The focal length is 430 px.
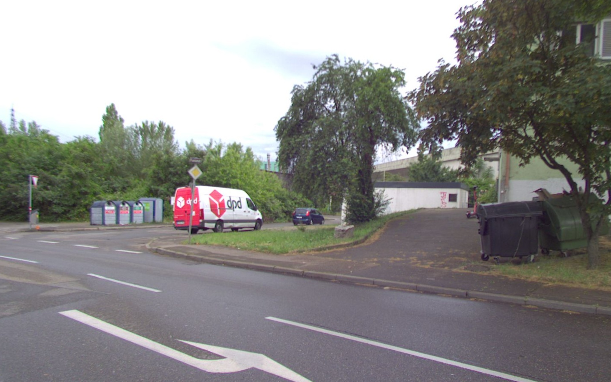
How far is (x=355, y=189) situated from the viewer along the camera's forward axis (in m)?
16.7

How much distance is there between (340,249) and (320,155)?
4.17 m

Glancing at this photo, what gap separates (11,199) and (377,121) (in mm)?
34497

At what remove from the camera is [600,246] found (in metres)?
8.71

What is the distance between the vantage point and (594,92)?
6461mm

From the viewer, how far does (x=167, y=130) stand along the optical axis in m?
44.6

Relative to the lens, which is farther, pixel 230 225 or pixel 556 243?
pixel 230 225

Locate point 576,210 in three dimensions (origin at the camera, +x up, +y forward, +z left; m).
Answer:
(-0.42, 9.47, -6.20)

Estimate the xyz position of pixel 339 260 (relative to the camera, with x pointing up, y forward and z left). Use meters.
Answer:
(-1.84, 11.48, -0.93)

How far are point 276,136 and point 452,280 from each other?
11660 millimetres

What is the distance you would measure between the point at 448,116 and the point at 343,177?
25.8ft

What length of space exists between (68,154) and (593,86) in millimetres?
42640

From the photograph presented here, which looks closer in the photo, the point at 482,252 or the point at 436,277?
the point at 436,277

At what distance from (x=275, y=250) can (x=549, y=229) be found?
7.53 m

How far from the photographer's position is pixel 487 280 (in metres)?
8.34

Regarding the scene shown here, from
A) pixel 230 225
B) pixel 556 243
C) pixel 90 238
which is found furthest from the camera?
pixel 230 225

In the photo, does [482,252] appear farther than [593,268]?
Yes

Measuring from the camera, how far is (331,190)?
16.2 m

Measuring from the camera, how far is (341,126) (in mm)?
16881

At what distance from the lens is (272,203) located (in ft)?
150

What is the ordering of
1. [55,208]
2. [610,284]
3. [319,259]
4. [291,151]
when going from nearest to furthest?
[610,284], [319,259], [291,151], [55,208]

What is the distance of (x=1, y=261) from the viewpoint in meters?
12.6

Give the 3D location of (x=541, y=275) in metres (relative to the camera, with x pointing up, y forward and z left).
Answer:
(-1.69, 8.51, -4.84)
